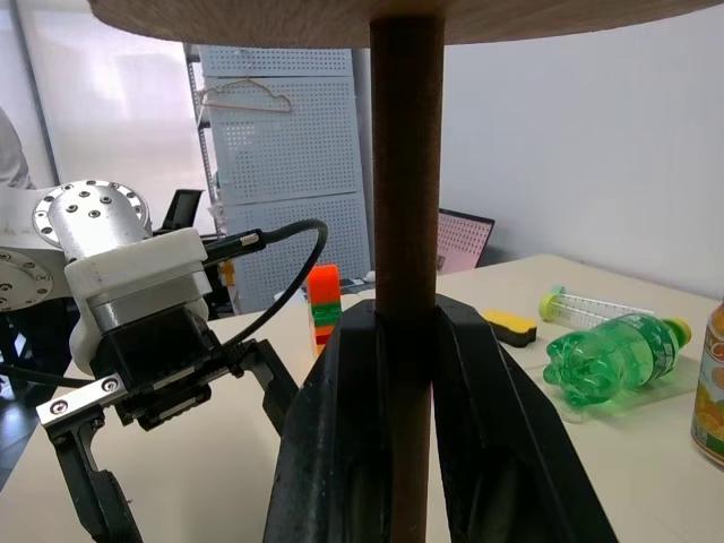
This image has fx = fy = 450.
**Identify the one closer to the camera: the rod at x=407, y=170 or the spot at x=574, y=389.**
the rod at x=407, y=170

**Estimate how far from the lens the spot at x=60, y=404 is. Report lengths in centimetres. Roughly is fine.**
17 centimetres

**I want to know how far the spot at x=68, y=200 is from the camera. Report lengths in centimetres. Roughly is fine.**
22 centimetres

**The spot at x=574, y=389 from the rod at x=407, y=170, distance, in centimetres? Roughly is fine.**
34 centimetres

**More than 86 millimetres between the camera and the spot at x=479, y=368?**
no

